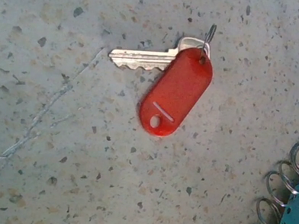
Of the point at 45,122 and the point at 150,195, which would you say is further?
the point at 150,195

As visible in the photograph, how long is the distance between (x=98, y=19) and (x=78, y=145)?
2.06 inches

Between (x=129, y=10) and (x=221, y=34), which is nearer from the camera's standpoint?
(x=129, y=10)

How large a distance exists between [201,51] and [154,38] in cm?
2.5

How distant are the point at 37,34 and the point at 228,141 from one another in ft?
0.346

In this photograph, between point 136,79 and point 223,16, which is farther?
point 223,16

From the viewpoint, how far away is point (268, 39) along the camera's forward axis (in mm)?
175

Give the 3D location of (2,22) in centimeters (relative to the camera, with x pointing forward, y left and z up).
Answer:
(11.3, 5.1, 3.1)

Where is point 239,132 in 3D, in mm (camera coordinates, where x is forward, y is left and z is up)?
(165, -51, -11)

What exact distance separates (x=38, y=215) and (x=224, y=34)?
124 mm

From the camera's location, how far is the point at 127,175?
0.135 metres

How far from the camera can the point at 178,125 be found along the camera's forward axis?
5.64 inches

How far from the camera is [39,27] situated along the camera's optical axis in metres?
0.119

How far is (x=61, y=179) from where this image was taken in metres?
0.122

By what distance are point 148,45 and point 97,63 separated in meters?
0.026

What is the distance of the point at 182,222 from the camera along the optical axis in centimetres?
14.8

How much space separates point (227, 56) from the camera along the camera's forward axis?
6.31 inches

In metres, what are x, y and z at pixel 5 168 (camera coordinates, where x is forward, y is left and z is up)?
(0.113, 0.052, -0.021)

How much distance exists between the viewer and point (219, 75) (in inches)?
6.22

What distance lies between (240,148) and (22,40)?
0.120m

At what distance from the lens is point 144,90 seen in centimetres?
13.8
